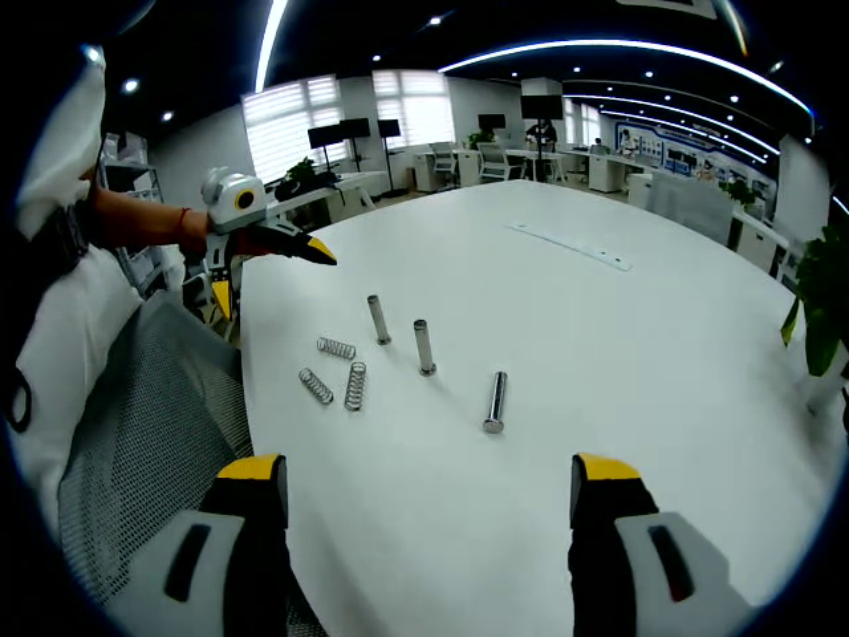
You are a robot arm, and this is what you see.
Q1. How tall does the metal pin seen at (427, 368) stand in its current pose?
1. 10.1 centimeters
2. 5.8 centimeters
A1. 2. 5.8 centimeters

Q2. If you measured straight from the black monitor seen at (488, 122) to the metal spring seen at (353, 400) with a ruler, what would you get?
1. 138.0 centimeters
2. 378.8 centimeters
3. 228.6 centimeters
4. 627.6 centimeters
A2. 4. 627.6 centimeters

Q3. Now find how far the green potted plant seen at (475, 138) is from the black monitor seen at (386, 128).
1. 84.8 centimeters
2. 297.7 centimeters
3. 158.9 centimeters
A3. 3. 158.9 centimeters

